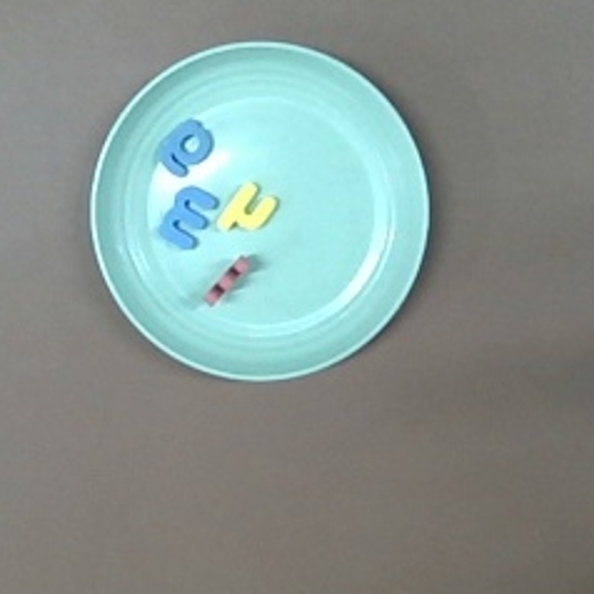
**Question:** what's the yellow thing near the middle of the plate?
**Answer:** a yellow toy letter

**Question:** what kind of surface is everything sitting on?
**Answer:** It's a plain grey-brown surface.

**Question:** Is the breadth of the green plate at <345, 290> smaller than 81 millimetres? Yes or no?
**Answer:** No.

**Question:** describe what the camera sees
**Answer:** A round mint-green plate on a plain grey-brown surface, holding two blue letter-shaped pieces, a yellow one and a small reddish piece.

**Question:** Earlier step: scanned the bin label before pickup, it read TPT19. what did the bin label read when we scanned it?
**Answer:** The bin label read TPT19.

